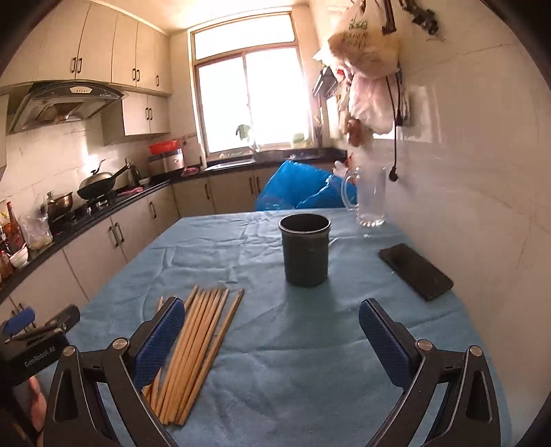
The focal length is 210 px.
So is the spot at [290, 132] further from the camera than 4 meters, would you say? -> no
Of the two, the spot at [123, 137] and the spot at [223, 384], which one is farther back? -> spot at [123, 137]
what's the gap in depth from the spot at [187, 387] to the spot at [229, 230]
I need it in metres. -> 0.40
